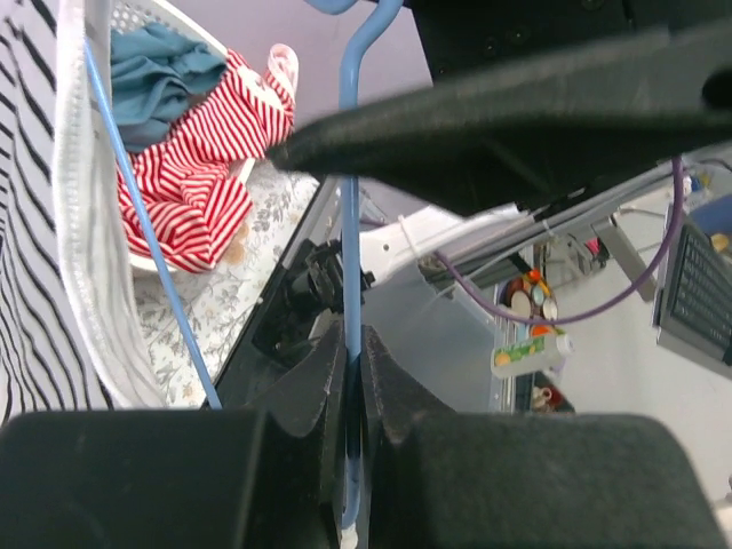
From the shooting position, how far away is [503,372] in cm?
91.7

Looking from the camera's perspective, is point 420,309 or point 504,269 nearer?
point 420,309

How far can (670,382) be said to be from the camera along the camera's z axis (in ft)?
6.902

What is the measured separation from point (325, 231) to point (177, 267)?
0.333 metres

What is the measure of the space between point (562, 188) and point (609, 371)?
265.3 cm

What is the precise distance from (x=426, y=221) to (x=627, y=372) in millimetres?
2290

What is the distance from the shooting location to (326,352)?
0.113 metres

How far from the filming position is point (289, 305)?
2.031 feet

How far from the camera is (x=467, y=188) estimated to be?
0.122 m

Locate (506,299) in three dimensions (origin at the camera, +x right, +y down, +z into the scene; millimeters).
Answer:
(828, 113, 2489)

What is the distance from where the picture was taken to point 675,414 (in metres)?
2.001

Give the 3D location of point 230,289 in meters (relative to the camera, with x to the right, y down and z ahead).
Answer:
(-0.162, 0.014, 0.576)

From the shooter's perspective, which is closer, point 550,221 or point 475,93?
point 475,93

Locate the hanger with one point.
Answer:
(349, 229)

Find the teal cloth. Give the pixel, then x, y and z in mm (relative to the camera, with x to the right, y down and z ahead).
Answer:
(154,69), at (-235, -244, 517)

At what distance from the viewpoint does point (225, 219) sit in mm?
489

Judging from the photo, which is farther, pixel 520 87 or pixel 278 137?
pixel 278 137

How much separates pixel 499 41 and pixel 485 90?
0.060 metres

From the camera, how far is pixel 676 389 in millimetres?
2068
